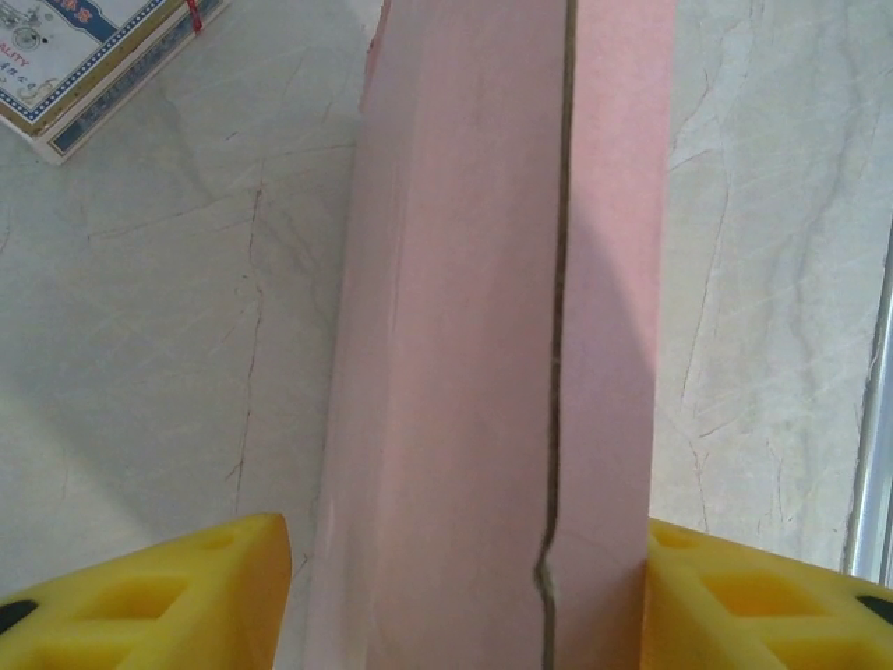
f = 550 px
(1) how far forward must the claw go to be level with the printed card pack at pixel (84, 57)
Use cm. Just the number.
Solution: 12.6
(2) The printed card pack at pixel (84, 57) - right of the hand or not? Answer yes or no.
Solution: no
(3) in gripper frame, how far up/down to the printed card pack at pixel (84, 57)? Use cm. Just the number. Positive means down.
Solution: -7.6
